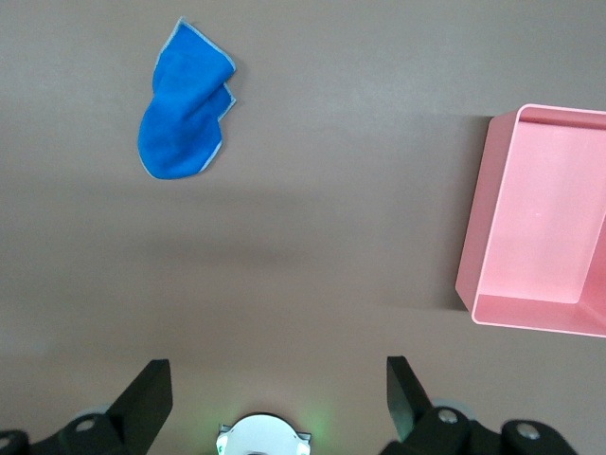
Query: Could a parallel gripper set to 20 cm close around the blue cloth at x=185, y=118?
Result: yep
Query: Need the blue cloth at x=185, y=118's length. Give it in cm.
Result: Maybe 23.1 cm.
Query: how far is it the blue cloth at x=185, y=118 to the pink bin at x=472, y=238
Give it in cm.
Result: Approximately 48.7 cm.
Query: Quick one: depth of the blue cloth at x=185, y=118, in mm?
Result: Maybe 550 mm.
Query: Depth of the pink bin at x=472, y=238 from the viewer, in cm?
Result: Roughly 58.6 cm.
